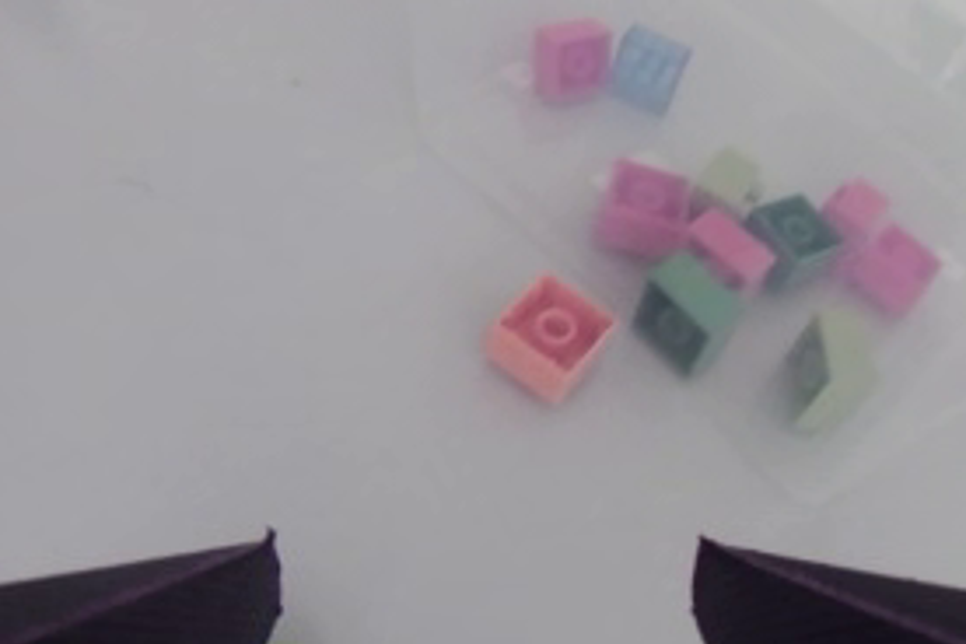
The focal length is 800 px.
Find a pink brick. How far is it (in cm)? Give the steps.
Pixel: (719, 239)
Endpoints: (698, 218), (762, 283)
Span in pixels = √((762 − 698)² + (283 − 218)²) = 91 px
True span ≈ 2.7 cm
Distance = focal length × true span / span in pixels = 800 × 2.7 / 91 = 23.7 cm
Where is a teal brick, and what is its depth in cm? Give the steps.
Pixel: (687, 309)
Endpoints: (649, 280), (722, 345)
Span in pixels = √((722 − 649)² + (345 − 280)²) = 98 px
True span ≈ 3.4 cm
Distance = focal length × true span / span in pixels = 800 × 3.4 / 98 = 27.8 cm
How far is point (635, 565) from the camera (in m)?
0.245
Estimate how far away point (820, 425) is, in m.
0.236
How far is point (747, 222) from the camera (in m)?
0.213
